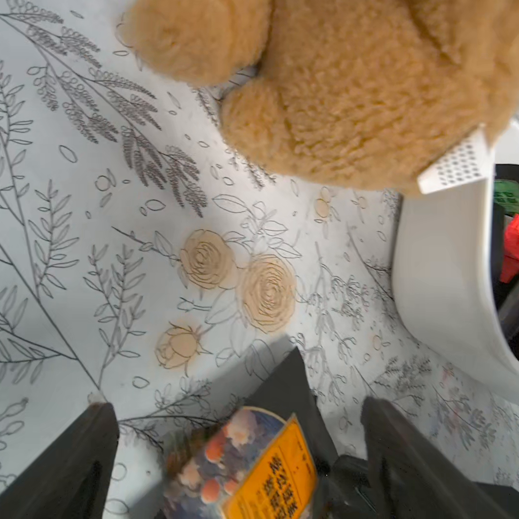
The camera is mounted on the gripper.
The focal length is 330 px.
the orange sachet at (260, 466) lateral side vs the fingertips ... right
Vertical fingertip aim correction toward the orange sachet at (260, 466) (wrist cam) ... down
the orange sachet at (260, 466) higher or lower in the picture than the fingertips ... lower
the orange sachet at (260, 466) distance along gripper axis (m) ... 0.02
